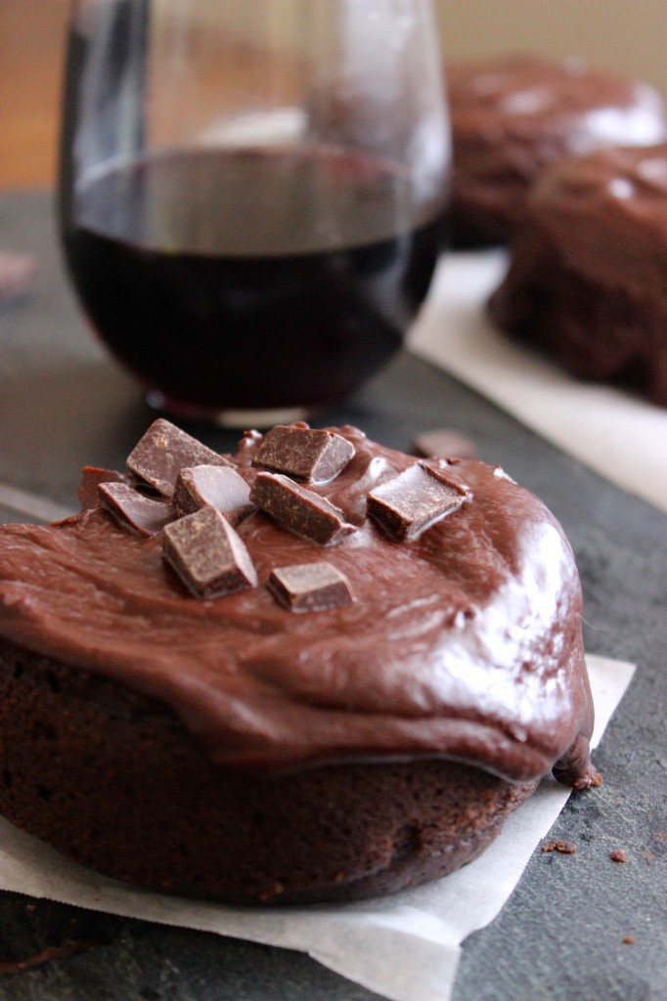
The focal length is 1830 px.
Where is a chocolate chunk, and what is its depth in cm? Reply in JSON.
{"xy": [298, 508], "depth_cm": 30.8}
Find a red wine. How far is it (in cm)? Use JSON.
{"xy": [252, 270], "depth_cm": 40.0}
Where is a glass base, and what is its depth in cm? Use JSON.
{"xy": [228, 415], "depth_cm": 43.0}
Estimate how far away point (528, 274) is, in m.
0.485
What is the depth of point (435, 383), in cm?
47.3
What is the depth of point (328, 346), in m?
0.418
